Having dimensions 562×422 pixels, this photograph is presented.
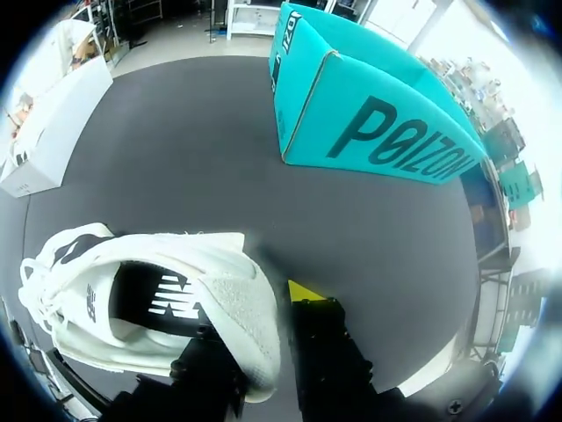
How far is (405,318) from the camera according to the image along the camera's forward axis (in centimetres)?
20.4

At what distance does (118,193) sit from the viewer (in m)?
0.182

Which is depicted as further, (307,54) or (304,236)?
(304,236)

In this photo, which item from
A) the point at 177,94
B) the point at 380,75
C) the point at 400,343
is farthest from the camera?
the point at 177,94

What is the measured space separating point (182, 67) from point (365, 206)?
17.66 inches

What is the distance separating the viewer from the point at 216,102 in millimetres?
248

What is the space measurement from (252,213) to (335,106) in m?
0.142

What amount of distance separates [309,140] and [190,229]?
0.162 meters

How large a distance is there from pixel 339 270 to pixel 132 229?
25.8cm

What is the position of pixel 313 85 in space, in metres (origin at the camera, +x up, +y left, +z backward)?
(0.100, -0.030, -0.119)

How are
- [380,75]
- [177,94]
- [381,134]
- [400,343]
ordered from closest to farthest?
[380,75] → [381,134] → [400,343] → [177,94]

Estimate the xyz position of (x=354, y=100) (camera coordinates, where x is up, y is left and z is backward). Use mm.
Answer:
(99, -70, -130)

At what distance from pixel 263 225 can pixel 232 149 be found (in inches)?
4.27

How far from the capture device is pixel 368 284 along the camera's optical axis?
21.0 centimetres

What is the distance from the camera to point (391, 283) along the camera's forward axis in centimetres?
21.6

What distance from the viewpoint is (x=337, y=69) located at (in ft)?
0.332

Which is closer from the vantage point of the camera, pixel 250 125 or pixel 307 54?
pixel 307 54

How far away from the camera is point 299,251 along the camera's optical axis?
0.207 m

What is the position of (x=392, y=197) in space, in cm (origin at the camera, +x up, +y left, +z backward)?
(2.6, -19.0, -25.7)

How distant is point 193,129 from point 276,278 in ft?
0.738

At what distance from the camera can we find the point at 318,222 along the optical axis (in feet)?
0.724

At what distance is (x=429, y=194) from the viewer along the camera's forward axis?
28.5 centimetres

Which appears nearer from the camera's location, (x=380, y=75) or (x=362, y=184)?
(x=380, y=75)
